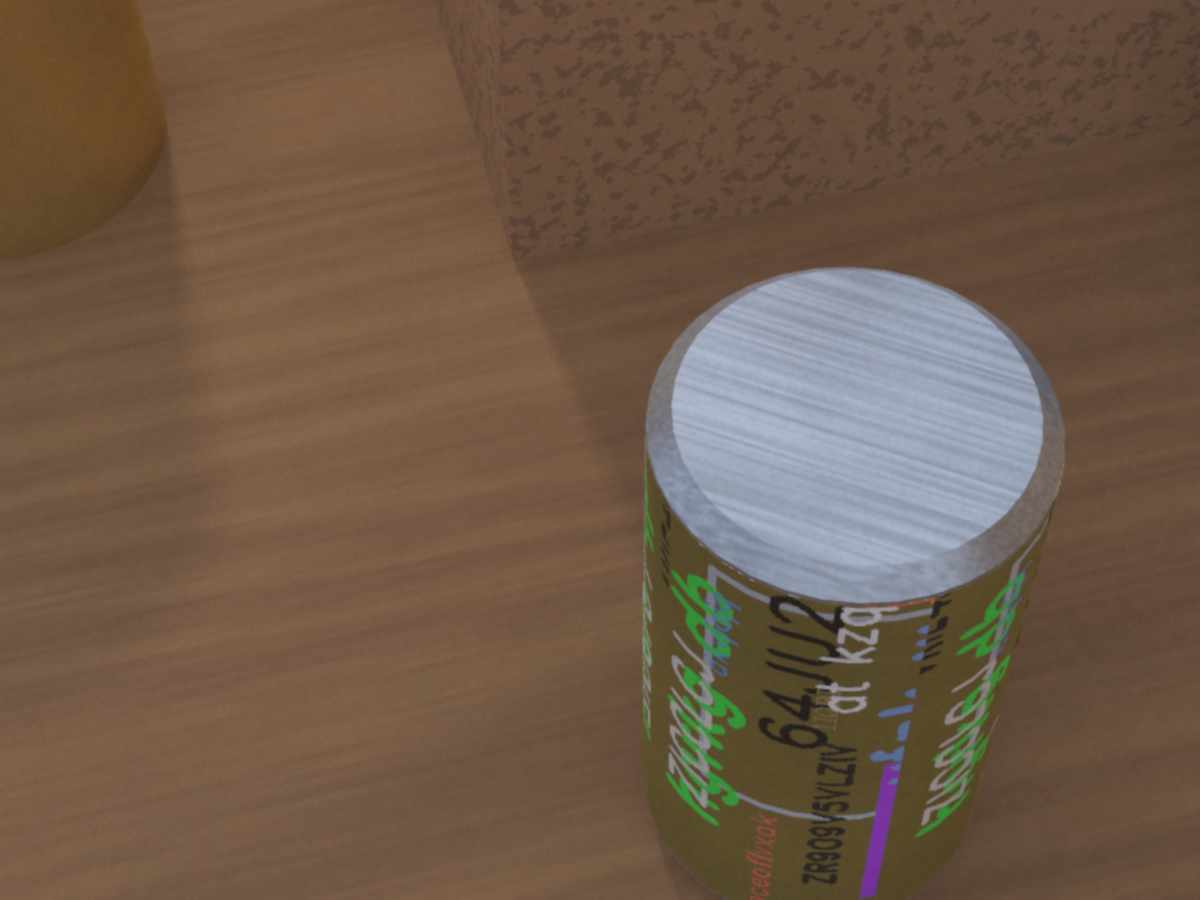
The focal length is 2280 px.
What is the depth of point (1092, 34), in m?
0.525
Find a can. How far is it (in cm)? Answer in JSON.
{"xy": [836, 578], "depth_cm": 34.1}
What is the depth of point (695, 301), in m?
0.529
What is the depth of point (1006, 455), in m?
0.352
